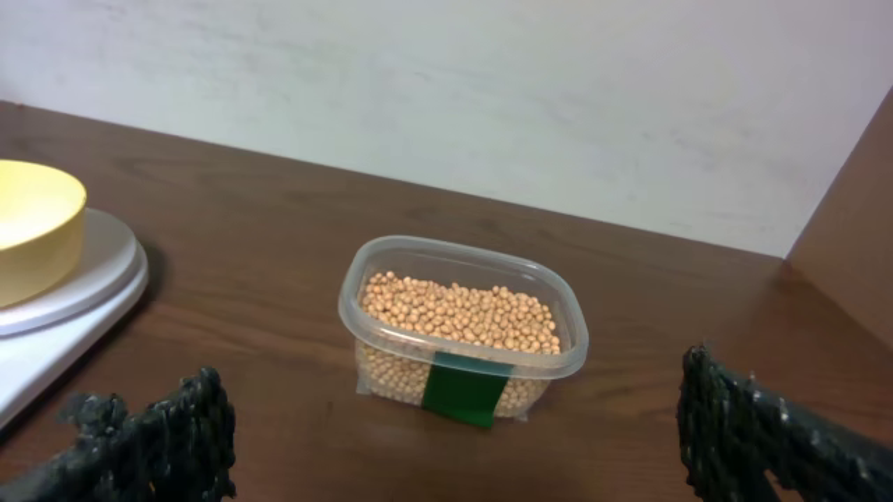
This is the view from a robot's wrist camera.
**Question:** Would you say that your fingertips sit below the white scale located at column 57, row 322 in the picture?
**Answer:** Yes.

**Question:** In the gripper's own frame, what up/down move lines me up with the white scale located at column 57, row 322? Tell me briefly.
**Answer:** You'd move 0.081 m down.

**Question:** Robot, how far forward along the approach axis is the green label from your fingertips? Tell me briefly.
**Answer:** It's 0.143 m.

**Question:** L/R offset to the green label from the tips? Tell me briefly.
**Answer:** About 0.012 m to the right.

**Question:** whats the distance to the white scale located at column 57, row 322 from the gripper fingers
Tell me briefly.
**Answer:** I'd put it at 0.289 m.

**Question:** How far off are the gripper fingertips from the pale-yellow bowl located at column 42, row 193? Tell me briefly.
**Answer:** Distance is 0.346 m.

